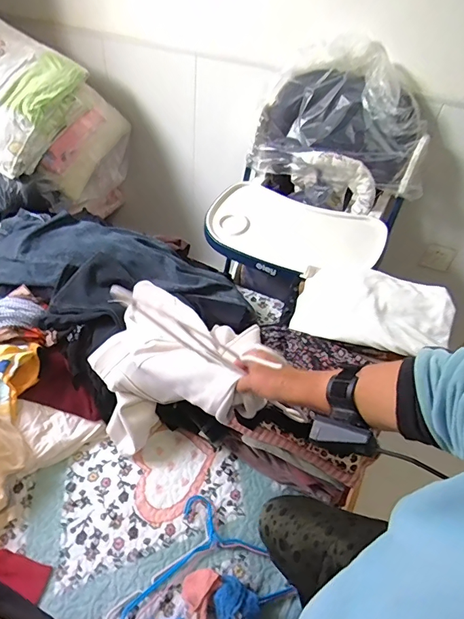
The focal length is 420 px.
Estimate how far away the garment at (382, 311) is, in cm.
94.5
